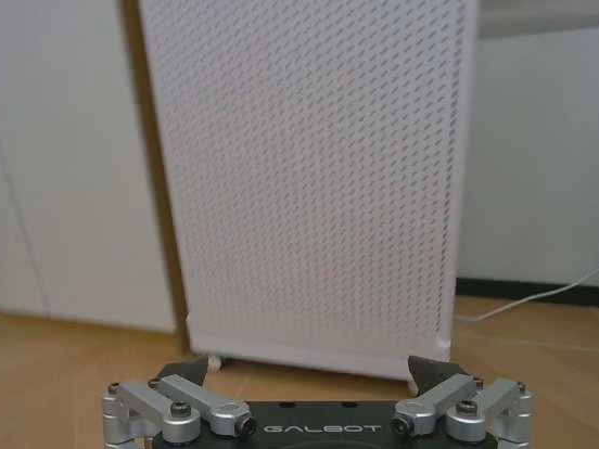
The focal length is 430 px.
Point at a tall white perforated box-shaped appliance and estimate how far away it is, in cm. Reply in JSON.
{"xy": [313, 114], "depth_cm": 70.0}
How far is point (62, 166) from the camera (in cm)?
93.6
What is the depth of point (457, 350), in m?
1.01
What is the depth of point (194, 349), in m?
0.98
